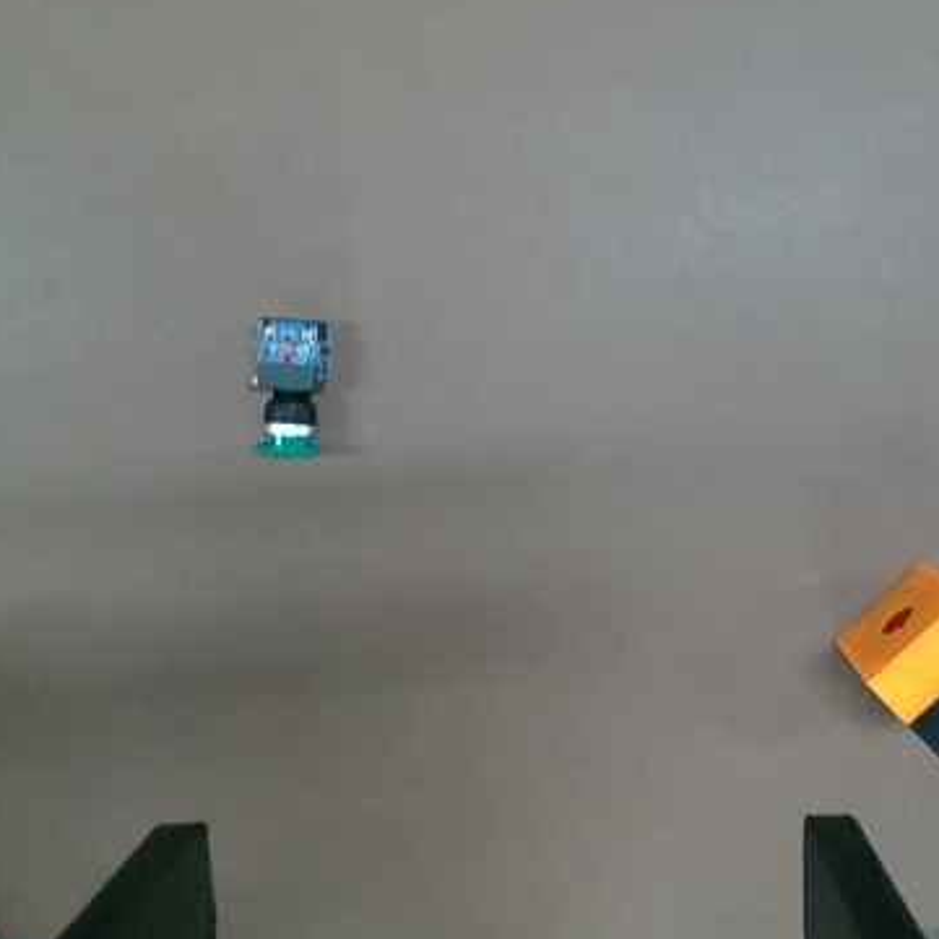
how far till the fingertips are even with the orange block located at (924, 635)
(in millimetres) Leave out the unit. 364
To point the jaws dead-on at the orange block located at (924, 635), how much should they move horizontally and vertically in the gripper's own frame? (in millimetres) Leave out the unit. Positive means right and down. +201, +72
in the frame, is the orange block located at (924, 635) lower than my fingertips no
